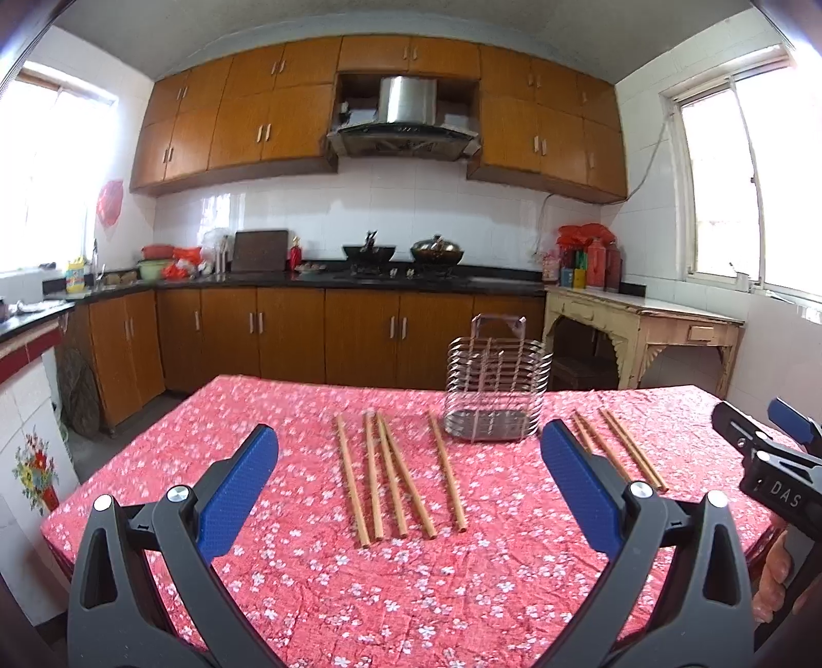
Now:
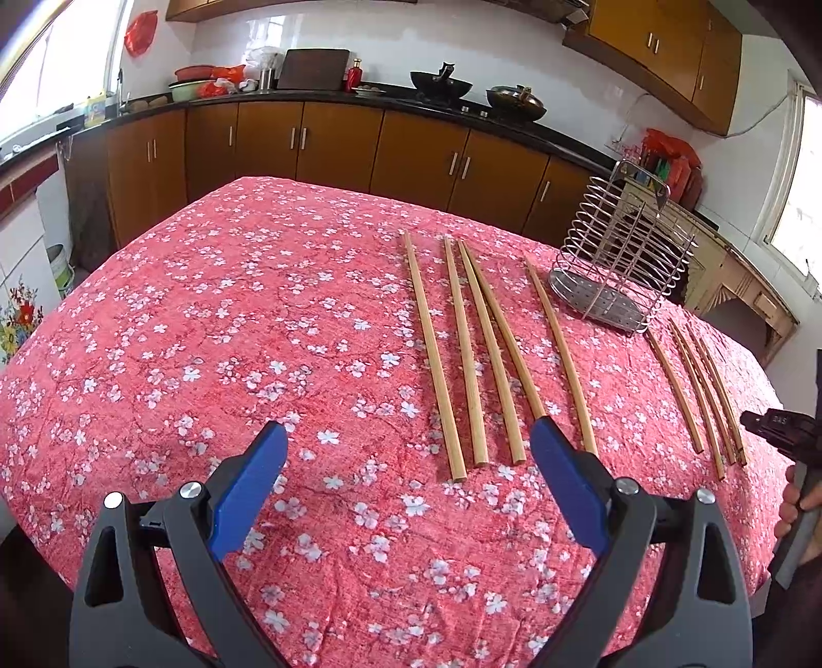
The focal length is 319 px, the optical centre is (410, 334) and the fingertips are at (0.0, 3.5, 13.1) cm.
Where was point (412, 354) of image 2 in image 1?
[341, 490]
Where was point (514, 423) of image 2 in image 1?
[401, 517]
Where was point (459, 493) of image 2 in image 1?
[366, 553]
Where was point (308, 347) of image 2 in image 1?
[281, 492]
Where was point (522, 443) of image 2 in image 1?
[406, 527]
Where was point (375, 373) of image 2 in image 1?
[319, 502]
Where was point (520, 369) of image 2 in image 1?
[410, 488]
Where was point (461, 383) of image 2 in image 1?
[370, 501]
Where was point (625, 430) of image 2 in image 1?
[499, 508]
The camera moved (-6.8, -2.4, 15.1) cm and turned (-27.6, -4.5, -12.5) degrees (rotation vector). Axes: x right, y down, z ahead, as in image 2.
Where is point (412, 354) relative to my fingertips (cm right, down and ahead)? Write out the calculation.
In image 1: (341, 490)
Lens distortion: too large to triangulate
Depth ≈ 20.5 cm
Right of the camera = (x - centre x) * depth / focal length = (412 - 410) * 20.5 / 319 = 0.1 cm
Down from the camera = (y - centre y) * depth / focal length = (354 - 334) * 20.5 / 319 = 1.3 cm
Offset = (right, down, depth) - fingertips = (0.1, 1.3, 20.5) - (0.0, 3.5, 13.1) = (0.1, -2.2, 7.4) cm
Between the fingers? no
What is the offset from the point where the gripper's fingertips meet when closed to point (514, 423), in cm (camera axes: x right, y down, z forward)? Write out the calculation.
In image 1: (401, 517)
Lens distortion: too large to triangulate
Depth ≈ 17.2 cm
Right of the camera ≈ 6.0 cm
Down from the camera ≈ 5.1 cm
Offset = (right, down, depth) - fingertips = (6.0, 5.1, 17.2) - (0.0, 3.5, 13.1) = (6.0, 1.6, 4.1) cm
Between the fingers? no
